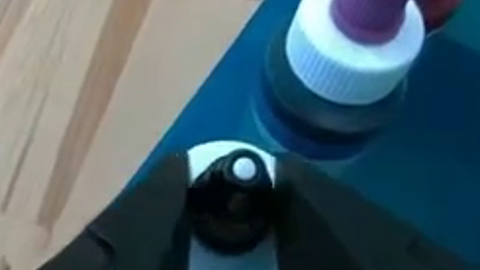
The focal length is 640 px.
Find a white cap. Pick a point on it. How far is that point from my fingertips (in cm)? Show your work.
Where the fingertips would meet: at (241, 187), depth ≈ 11.0 cm
White cap: at (349, 71), depth ≈ 13.5 cm
Forward = object depth - fingertip depth = 13.5 - 11.0 = 2.5 cm
Right of the fingertips ≈ 2.5 cm
Down from the fingertips ≈ -2.0 cm
Distance = √(forward² + right² + down²) = √(2.5² + 2.5² + (-2.0)²) = 4.1 cm
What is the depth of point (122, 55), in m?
0.24
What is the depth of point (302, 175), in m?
0.10
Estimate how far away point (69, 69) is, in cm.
23.5
